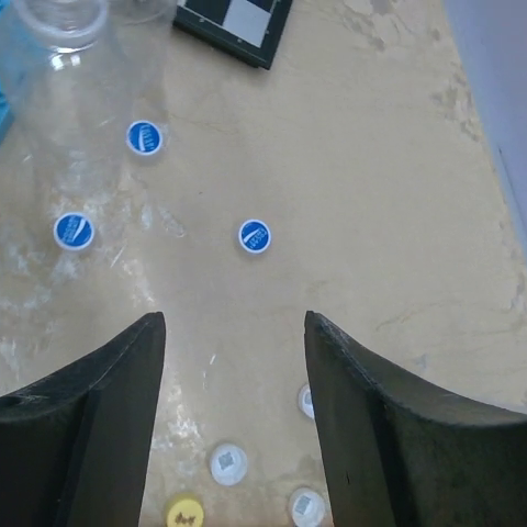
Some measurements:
To get the yellow cap @ [183, 511] more centred, should the arm rotate the camera a bit left?
a) yes b) no
a
In top-left-origin pixel coordinates, is the y of the yellow cap @ [183, 511] minus the y of the small blue cap @ [255, 233] positive or negative?
a) positive b) negative
a
In the camera view, is neither 'the gripper is left of the yellow cap @ [183, 511]' nor 'the yellow cap @ [183, 511] is right of the gripper' false?
a) no b) yes
a
